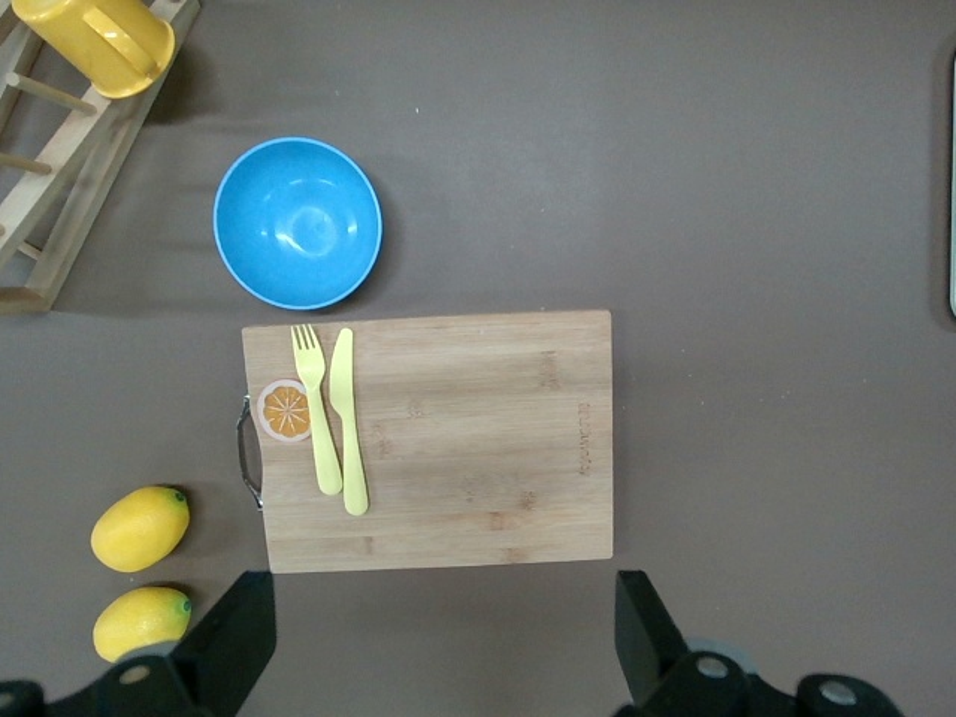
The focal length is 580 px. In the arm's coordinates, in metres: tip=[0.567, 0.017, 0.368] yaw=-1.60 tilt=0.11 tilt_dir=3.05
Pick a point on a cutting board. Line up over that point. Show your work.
Cutting board: pixel (483, 410)
Where the gripper would land: (473, 357)
Offset right in the picture ≈ 0.007 m
Offset up in the picture ≈ -0.049 m
Picture right, in the arm's axes = (cos(yaw), sin(yaw)) = (cos(-1.60), sin(-1.60)) = (-0.029, -1.000)
Picture up, in the arm's axes = (-sin(yaw), cos(yaw)) = (1.000, -0.029)
Move = offset right * picture right + offset up * picture up = 0.007 * (-0.029, -1.000) + (-0.049) * (1.000, -0.029) = (-0.049, -0.006) m
Target = tip + move = (0.567, 0.017) + (-0.049, -0.006) = (0.518, 0.011) m
Distance to move = sqrt((-0.049)^2 + (-0.006)^2) = 0.049 m
Lined up before moving (within 0.02 m)? 0.049 >= 0.02, so no
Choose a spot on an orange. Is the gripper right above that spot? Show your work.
Orange: pixel (284, 404)
Where the gripper would land: (473, 357)
Offset right in the picture ≈ -0.172 m
Offset up in the picture ≈ -0.039 m
Picture right, in the arm's axes = (cos(yaw), sin(yaw)) = (cos(-1.60), sin(-1.60)) = (-0.029, -1.000)
Picture up, in the arm's axes = (-sin(yaw), cos(yaw)) = (1.000, -0.029)
Move = offset right * picture right + offset up * picture up = -0.172 * (-0.029, -1.000) + (-0.039) * (1.000, -0.029) = (-0.034, 0.173) m
Target = tip + move = (0.567, 0.017) + (-0.034, 0.173) = (0.533, 0.190) m
Distance to move = sqrt((-0.034)^2 + 0.173^2) = 0.176 m
Lined up (within 0.02 m)? 0.176 >= 0.02, so no
